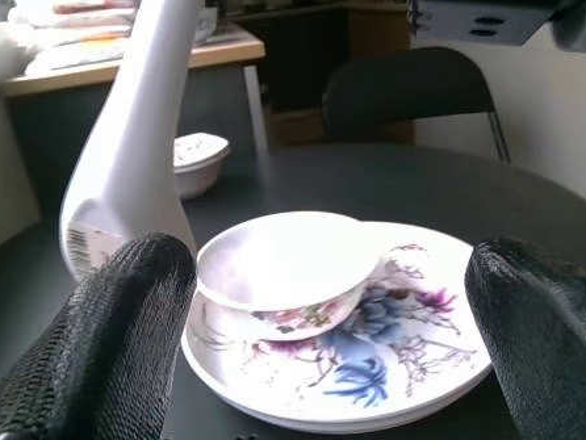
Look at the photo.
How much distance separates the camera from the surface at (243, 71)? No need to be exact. Roughly 847 millimeters.
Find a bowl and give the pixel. (289, 269)
